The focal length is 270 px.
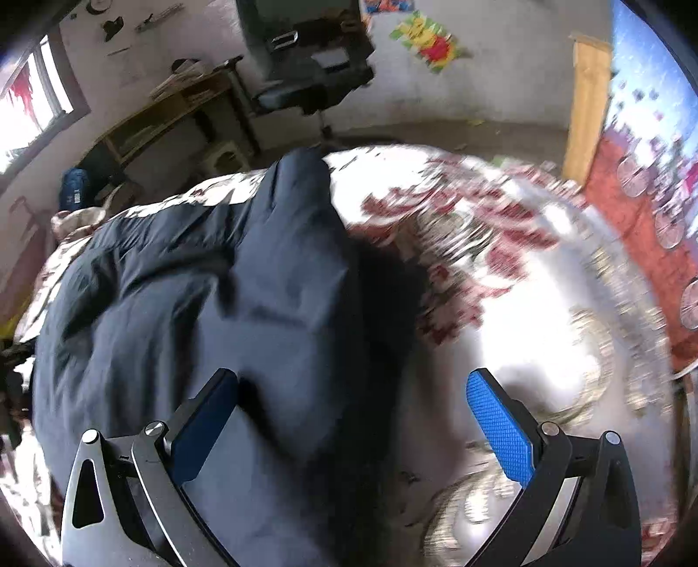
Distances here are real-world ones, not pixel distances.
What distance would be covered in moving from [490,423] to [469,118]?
74.00 inches

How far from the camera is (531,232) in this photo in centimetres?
14.5

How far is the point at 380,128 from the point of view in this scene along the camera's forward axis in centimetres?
145.6

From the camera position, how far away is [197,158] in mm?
1224

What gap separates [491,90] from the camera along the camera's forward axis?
113.9 centimetres

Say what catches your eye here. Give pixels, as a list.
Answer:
- wooden board [585,100]
- garment [218,314]

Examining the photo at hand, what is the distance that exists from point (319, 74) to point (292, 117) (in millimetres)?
1006

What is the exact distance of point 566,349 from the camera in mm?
98

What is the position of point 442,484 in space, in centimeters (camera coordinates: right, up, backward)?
(4.3, -8.8, -9.7)

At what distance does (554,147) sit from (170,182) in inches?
89.55

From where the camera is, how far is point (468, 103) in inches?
49.33

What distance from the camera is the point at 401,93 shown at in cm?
128.6

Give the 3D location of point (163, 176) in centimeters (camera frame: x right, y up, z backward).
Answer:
(-109.2, 69.2, -117.8)

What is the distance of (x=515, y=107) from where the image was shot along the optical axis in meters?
1.182

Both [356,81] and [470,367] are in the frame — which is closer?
[470,367]

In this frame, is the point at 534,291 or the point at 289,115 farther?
the point at 289,115

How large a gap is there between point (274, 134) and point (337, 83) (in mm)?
1110

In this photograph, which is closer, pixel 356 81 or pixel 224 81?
pixel 356 81
